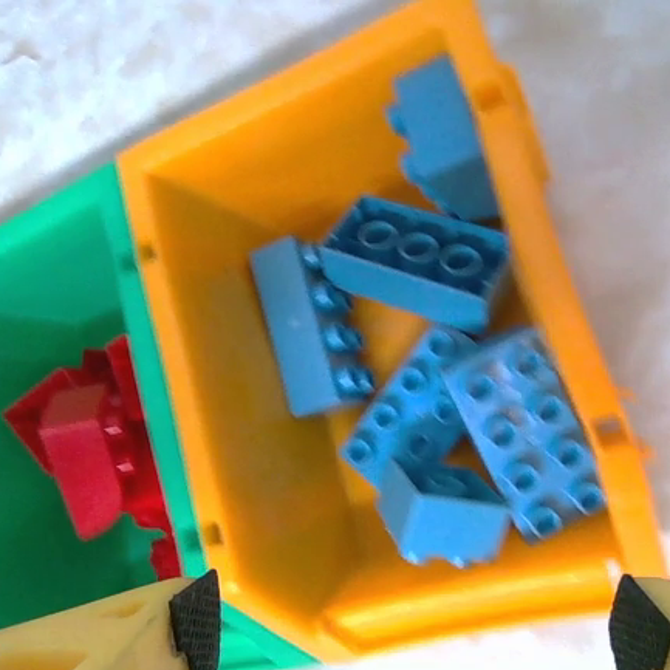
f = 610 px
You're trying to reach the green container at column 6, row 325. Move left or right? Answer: left
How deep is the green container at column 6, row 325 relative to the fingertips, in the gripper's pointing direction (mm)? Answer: 168 millimetres
